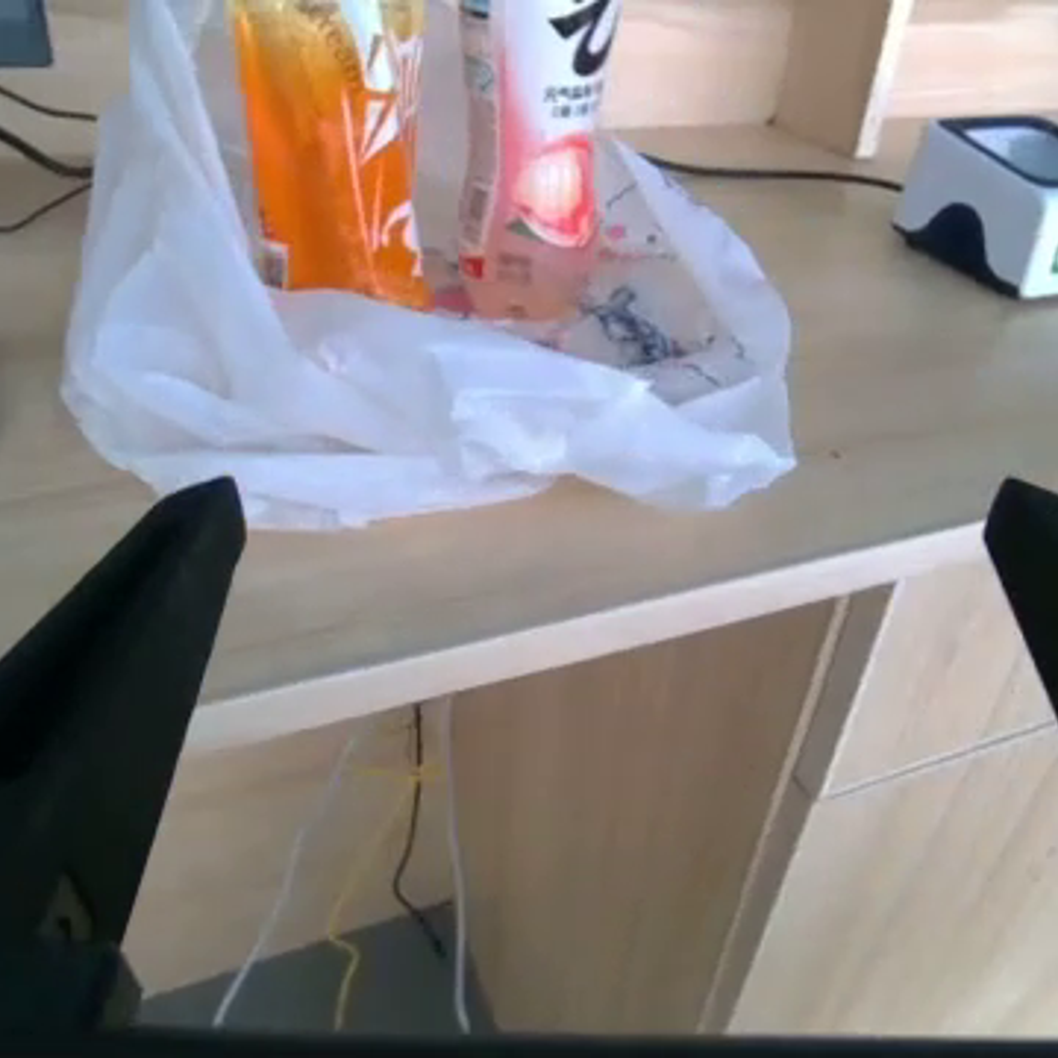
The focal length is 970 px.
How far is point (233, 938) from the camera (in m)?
1.070
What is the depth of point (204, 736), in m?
0.264
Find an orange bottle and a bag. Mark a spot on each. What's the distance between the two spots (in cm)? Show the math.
Orange bottle: pixel (327, 48), depth ~ 32.3 cm
Bag: pixel (371, 409), depth ~ 29.7 cm
Offset across the image ~ 12.7 cm
Depth offset = 32.3 - 29.7 = 2.6 cm
Distance = sqrt(offset across the image**2 + depth offset**2) = sqrt(12.7**2 + 2.6**2) = 13.0 cm
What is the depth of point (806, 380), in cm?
42.6
